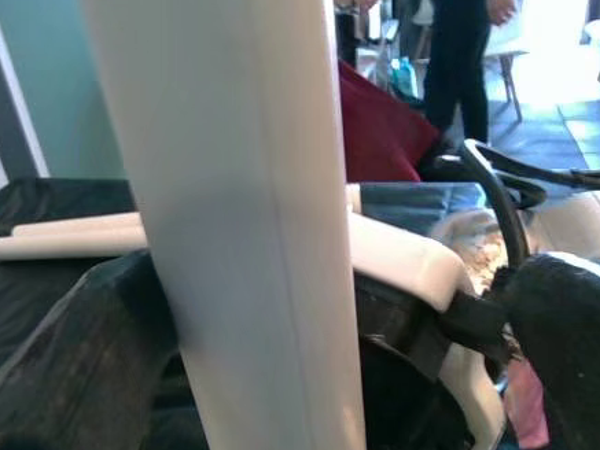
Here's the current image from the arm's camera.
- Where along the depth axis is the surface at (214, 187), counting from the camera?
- Roughly 70 mm from the viewpoint.
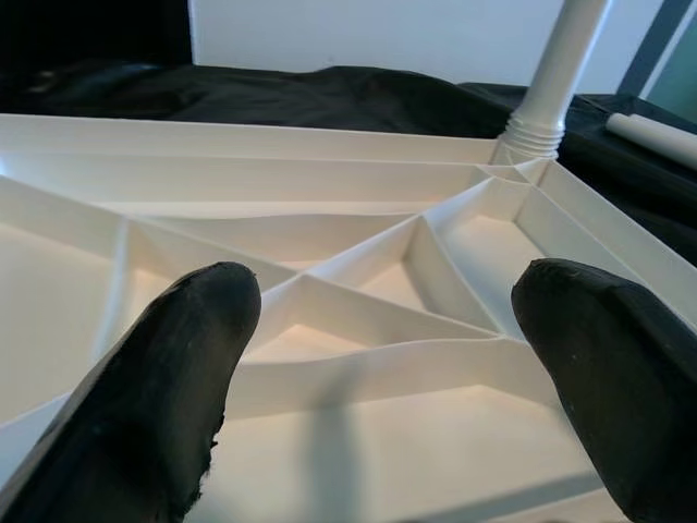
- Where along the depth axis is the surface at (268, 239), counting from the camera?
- Roughly 234 mm from the viewpoint.
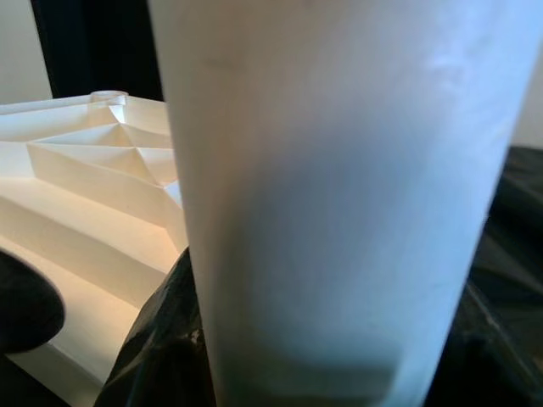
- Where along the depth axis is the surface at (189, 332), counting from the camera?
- Roughly 60 mm from the viewpoint.
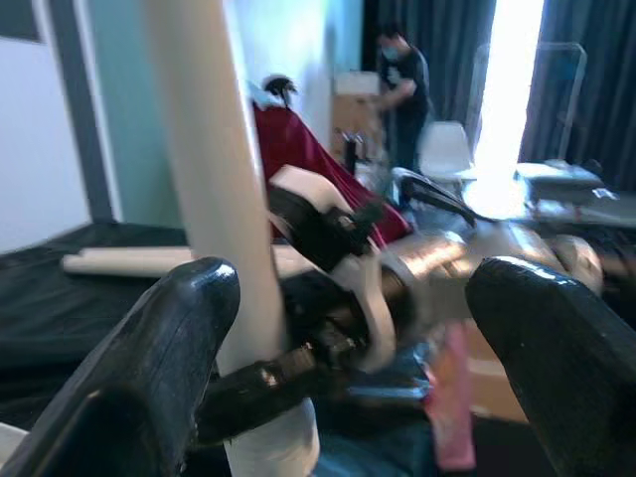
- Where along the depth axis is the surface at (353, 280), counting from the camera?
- Roughly 188 mm from the viewpoint.
